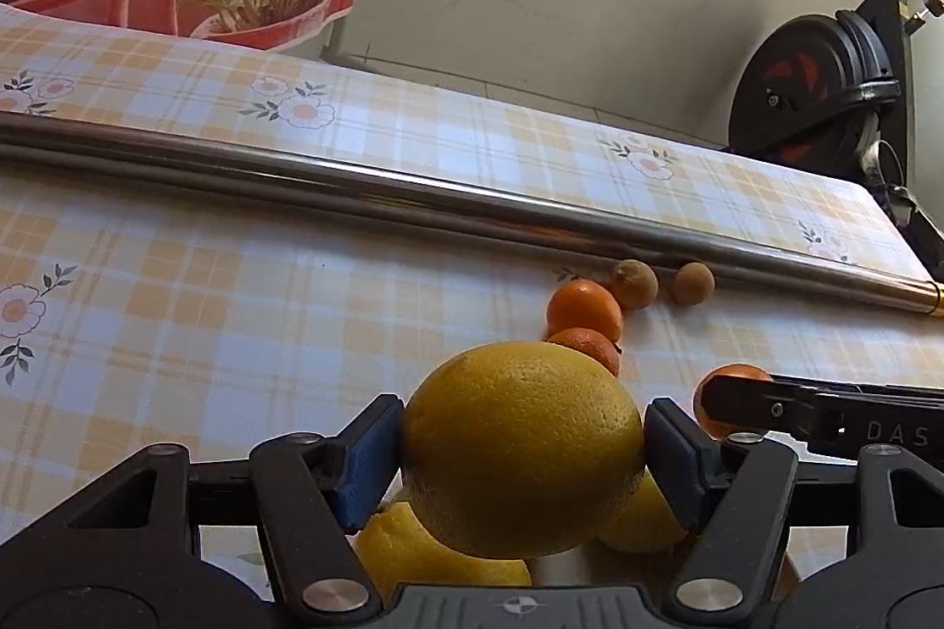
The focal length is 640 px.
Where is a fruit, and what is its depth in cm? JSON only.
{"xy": [522, 441], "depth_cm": 11.8}
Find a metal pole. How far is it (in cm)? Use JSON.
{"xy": [347, 188], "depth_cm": 32.4}
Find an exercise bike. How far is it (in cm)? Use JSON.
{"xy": [823, 100], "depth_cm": 115.3}
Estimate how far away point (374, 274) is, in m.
0.318
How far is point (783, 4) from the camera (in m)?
1.452
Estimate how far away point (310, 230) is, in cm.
32.3
